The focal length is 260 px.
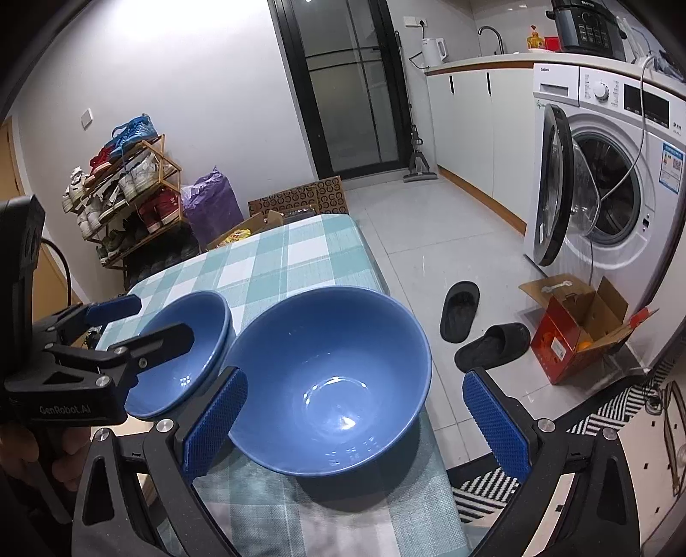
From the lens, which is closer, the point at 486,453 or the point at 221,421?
the point at 221,421

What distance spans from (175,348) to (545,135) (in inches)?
39.07

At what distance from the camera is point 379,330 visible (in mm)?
237

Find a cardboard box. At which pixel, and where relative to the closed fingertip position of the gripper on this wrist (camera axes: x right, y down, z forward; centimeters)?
(578,339), offset (54.1, 6.8, 33.4)

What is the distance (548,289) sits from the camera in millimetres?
658

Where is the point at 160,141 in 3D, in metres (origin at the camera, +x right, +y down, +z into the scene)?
(-0.947, -0.753, 0.842)

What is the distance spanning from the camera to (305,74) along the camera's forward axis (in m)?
1.29

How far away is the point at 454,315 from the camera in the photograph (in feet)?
2.76

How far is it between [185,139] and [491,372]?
1616 mm

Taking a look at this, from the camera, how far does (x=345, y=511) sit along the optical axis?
0.544 feet

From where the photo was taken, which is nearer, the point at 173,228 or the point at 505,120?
the point at 505,120

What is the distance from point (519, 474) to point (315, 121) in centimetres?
200.2

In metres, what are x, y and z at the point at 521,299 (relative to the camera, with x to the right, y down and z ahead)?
(0.623, 0.010, 0.847)

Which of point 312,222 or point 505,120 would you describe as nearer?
point 312,222

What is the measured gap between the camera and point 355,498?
0.571 ft

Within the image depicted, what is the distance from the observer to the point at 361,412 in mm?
227

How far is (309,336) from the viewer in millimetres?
260

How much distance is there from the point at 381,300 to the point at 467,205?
1496 mm
